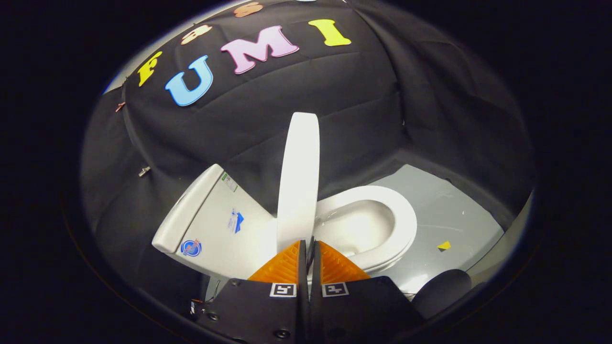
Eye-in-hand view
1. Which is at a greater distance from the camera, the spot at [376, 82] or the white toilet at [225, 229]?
the spot at [376, 82]
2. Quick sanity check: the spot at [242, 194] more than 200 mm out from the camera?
yes
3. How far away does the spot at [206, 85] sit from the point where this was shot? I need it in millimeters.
530 mm
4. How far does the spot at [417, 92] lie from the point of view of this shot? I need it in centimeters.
62.1 cm
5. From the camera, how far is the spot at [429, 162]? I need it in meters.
0.813 m
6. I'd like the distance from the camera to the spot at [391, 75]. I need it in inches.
26.0 in
